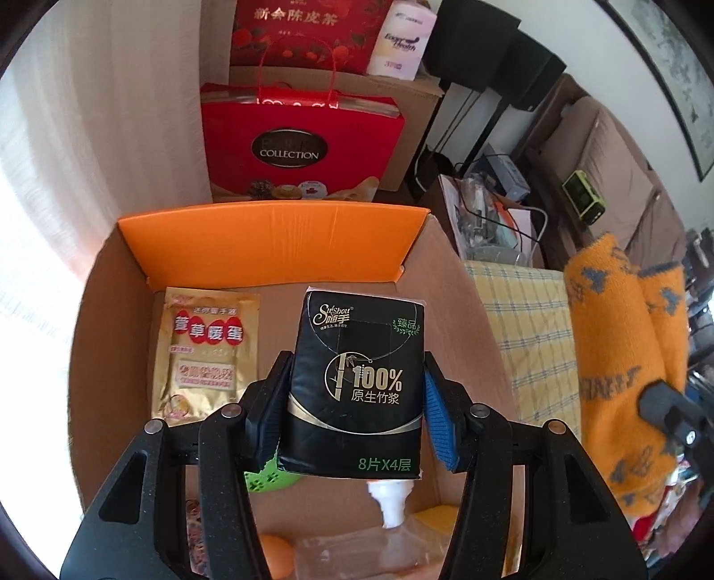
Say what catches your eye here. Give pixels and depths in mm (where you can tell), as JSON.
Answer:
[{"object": "gold sachet", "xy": [205, 353], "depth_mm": 192}, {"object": "socks", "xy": [625, 357]}, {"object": "clear bottle", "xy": [388, 504]}, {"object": "black tissue pack", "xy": [357, 379], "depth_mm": 93}, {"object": "green ball", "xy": [268, 480], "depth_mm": 144}, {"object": "open cardboard box", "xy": [112, 312]}]

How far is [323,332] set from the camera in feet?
0.330

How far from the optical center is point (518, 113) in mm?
699

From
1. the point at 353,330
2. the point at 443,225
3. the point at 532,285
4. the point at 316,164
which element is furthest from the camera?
the point at 443,225

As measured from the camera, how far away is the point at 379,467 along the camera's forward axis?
3.09 inches

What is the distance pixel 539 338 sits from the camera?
290 mm

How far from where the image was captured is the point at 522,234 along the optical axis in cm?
67.5

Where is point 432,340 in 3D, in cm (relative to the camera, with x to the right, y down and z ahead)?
(6.3, 4.3, 21.4)

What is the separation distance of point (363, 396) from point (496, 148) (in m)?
1.061

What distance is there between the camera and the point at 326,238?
202 millimetres

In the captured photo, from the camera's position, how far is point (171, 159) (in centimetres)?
22.7

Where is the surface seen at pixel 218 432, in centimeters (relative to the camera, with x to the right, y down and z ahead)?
(-3.9, 4.2, 6.4)

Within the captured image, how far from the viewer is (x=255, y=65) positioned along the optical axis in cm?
30.0

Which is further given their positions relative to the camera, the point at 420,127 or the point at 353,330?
the point at 420,127

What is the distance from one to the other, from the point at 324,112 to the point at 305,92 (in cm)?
5.3

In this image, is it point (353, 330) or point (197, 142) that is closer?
point (353, 330)

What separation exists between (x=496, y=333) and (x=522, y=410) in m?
0.095
